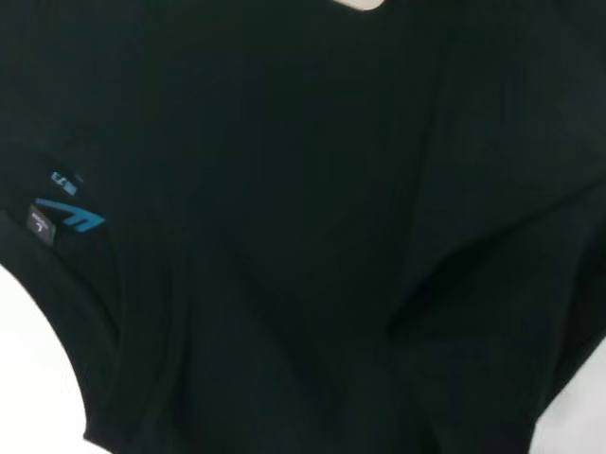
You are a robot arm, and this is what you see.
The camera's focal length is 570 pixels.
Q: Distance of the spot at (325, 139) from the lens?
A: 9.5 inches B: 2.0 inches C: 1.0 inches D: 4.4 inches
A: A
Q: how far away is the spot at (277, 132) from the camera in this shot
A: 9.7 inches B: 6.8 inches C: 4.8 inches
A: A
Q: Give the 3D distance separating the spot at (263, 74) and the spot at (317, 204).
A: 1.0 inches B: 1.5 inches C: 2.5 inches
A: C
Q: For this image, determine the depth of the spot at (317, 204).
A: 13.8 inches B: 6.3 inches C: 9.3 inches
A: C
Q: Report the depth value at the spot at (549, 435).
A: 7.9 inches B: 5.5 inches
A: A
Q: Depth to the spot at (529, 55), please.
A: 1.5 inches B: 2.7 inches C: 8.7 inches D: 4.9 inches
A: C
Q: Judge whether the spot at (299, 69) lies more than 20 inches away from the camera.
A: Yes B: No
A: B
